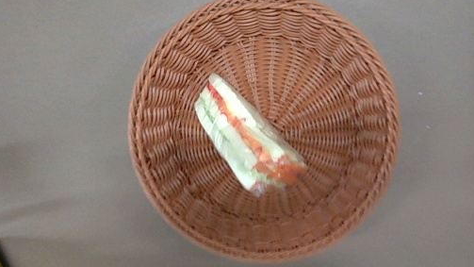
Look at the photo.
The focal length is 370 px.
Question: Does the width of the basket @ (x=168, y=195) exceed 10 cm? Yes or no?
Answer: yes

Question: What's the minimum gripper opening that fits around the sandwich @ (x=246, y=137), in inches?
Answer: ~2.2 in

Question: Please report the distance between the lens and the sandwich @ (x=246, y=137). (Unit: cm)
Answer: ~34.4 cm

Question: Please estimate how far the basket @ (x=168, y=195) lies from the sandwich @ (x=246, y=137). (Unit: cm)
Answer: ~13.7 cm

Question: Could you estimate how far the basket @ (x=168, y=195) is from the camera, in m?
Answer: ~0.423 m

